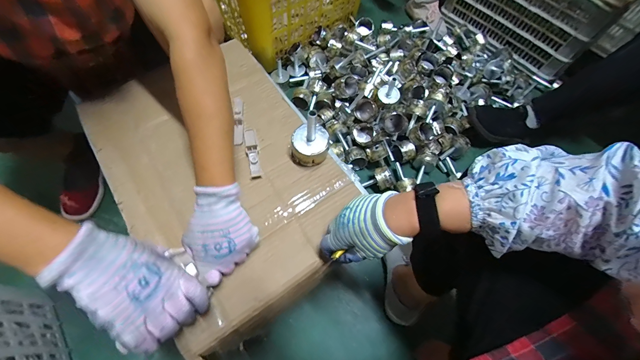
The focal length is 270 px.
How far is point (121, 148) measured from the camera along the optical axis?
18.76 inches

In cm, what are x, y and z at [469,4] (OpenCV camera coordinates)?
(58.3, -68.6, 106.9)

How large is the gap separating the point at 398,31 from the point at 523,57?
19.03 inches

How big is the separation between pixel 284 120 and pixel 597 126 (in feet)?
3.383

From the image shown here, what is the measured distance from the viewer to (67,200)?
695 mm

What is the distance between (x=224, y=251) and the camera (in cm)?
35.0

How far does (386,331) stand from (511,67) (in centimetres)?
100.9

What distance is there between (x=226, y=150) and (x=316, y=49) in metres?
0.682

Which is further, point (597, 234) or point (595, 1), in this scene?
point (595, 1)

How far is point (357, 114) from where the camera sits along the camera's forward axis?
82.9 cm

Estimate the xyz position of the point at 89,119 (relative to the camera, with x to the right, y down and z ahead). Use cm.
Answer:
(-42.4, -11.1, 50.4)

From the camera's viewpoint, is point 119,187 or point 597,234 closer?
point 597,234

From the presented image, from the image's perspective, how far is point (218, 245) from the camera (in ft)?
1.141

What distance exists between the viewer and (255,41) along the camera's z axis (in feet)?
2.861

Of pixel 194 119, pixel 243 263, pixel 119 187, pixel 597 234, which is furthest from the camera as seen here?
pixel 119 187

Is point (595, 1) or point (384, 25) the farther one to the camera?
point (384, 25)

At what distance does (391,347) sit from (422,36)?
1059 millimetres

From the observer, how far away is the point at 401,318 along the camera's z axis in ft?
1.982

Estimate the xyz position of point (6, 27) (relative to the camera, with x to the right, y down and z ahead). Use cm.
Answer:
(-41.4, -20.1, 36.2)

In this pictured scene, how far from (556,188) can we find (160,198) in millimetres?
514

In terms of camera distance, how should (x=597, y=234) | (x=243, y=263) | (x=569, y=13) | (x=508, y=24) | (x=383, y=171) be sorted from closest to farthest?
(x=597, y=234)
(x=243, y=263)
(x=383, y=171)
(x=569, y=13)
(x=508, y=24)

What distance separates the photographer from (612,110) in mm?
816

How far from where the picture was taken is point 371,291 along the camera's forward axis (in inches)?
26.88
